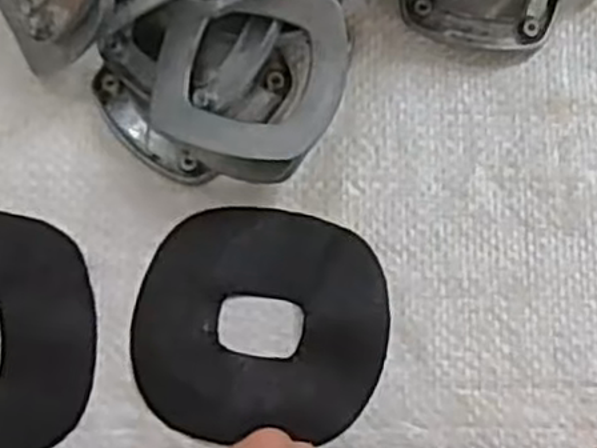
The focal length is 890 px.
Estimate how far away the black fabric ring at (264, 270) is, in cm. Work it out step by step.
Endpoints: (130, 325), (390, 325)
True size ≈ 8.6 cm
Size in pixels = 390 - 130 = 260 px
Depth = focal length × true size / size in pixels = 890 × 8.6 / 260 = 29.4 cm
